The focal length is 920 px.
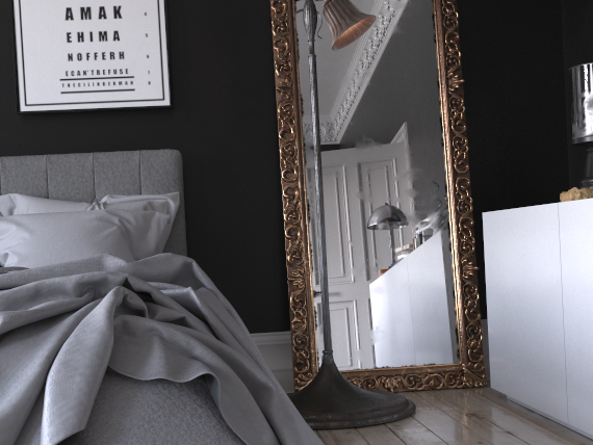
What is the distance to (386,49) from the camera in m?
4.88

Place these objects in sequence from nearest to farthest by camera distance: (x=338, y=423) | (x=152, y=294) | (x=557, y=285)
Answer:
(x=152, y=294) → (x=557, y=285) → (x=338, y=423)

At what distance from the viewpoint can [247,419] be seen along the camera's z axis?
2095 mm

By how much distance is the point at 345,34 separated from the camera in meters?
4.87

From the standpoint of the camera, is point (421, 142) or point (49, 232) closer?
point (49, 232)

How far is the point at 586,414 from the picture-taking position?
3.32 metres

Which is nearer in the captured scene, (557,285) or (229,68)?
(557,285)

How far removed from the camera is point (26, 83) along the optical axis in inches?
185

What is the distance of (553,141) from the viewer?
503 cm

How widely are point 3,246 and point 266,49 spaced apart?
1.73 metres

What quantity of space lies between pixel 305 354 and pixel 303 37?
1635 mm

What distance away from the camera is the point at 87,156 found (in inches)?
182

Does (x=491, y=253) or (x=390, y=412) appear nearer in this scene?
(x=390, y=412)

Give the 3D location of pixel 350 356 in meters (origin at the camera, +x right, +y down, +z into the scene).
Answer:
(0.27, 0.68, 4.67)

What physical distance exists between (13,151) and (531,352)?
274 cm

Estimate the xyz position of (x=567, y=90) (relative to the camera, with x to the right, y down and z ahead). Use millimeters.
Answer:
(1446, -700, 5011)

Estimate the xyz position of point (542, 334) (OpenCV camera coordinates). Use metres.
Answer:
(0.99, 0.45, 3.71)

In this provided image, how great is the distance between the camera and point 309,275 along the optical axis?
4.69 metres

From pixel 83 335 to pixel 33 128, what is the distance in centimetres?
291

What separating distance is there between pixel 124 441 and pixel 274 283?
2916 millimetres

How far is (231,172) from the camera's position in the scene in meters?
4.84

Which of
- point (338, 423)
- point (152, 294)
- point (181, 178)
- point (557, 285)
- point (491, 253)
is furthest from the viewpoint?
point (181, 178)

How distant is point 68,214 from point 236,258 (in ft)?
3.33
